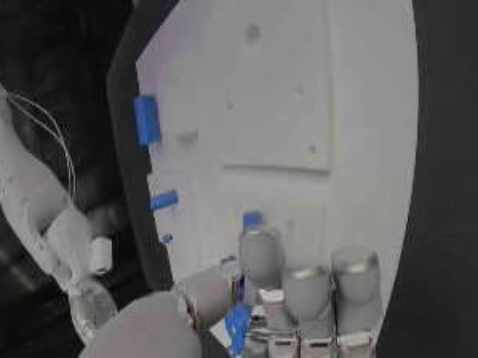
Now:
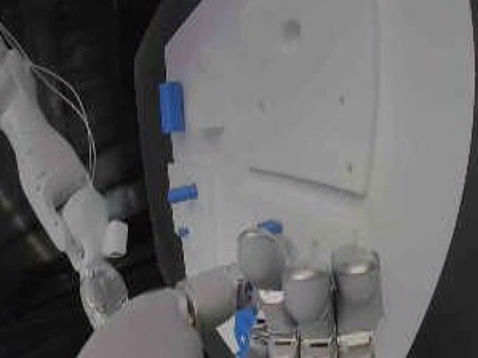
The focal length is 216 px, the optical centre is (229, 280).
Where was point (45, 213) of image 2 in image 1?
[30, 238]
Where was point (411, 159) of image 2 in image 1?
[367, 132]
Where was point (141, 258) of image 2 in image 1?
[127, 274]
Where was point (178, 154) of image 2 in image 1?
[156, 163]
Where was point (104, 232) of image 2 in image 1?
[90, 249]
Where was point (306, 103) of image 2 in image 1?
[269, 98]
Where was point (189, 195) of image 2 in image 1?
[170, 201]
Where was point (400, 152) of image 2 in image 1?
[357, 128]
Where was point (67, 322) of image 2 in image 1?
[56, 351]
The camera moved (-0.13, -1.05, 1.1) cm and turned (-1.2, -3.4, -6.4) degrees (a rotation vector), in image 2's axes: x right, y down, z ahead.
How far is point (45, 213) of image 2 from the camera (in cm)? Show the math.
In image 1: (30, 238)
Lens distortion: too large to triangulate
Depth ≈ 28.1 cm
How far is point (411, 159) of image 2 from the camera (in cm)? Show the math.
In image 1: (367, 132)
Lens distortion: too large to triangulate
Depth ≈ 8.0 cm
